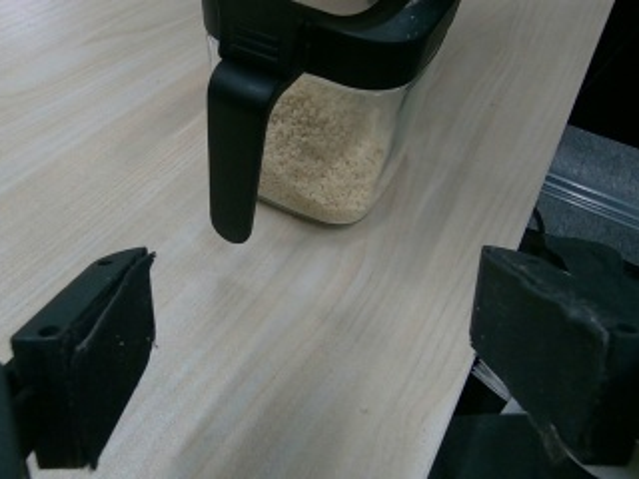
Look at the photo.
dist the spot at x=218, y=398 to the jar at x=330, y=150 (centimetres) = 9.0
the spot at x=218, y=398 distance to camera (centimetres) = 13.2
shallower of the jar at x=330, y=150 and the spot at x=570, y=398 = spot at x=570, y=398
